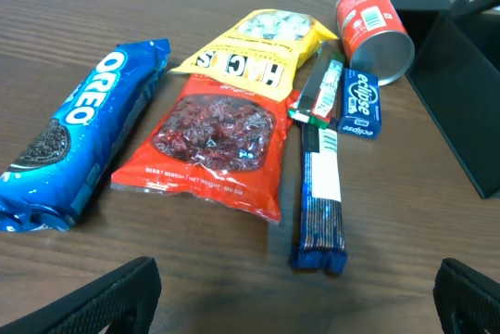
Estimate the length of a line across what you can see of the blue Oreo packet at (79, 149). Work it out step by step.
Physical size ≈ 18.0 cm
Endpoints: (10, 231), (168, 45)
Size in the image = √((168 − 10)² + (231 − 45)²) = 244 px
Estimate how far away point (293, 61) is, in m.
0.29
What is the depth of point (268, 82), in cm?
26.7
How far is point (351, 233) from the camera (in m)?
0.23
